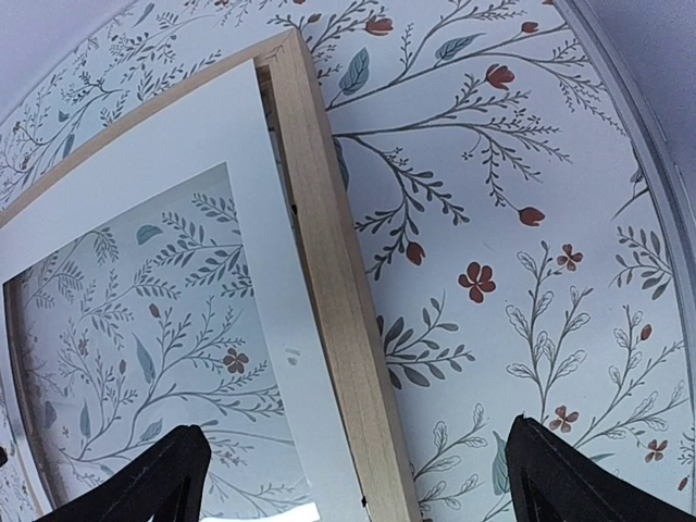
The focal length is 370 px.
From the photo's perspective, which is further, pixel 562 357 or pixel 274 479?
pixel 274 479

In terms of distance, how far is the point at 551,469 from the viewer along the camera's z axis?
67 millimetres

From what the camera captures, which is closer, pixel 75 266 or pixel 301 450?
pixel 301 450

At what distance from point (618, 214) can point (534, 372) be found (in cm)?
8.5

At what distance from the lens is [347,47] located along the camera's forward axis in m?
0.186

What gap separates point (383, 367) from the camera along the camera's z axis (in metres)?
0.152

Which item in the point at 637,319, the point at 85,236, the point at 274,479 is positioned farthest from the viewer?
the point at 85,236

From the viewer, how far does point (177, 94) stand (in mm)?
182

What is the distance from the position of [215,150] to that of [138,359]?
137 millimetres

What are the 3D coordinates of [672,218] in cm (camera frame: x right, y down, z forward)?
(16.2, -2.1, 13.6)

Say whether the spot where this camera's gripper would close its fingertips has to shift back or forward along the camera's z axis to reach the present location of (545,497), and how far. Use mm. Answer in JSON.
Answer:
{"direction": "back", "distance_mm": 22}

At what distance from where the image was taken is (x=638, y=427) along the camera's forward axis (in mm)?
131

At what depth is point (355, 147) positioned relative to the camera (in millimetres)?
179

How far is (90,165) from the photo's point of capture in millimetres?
194

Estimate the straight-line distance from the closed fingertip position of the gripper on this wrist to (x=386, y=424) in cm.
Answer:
4.9

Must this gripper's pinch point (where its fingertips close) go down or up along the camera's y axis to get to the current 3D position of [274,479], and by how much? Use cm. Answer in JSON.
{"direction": "down", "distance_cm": 6.6}

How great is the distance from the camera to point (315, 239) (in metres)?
0.153

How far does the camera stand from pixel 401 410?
16.2 centimetres

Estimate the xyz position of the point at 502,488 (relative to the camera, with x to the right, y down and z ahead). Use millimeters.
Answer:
(74, 111, 145)

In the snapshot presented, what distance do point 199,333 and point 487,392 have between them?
0.152 metres

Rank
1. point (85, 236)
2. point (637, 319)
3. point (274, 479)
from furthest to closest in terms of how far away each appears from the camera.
point (85, 236) → point (274, 479) → point (637, 319)

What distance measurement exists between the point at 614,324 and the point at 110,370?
0.297m

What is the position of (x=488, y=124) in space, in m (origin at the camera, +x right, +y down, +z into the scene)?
(0.067, -0.065, 0.164)

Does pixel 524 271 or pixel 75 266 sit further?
pixel 75 266

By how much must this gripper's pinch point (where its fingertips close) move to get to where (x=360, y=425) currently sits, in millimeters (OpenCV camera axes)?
(3, 15, 47)

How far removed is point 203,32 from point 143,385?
243 mm

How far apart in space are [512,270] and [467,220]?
1.21 inches
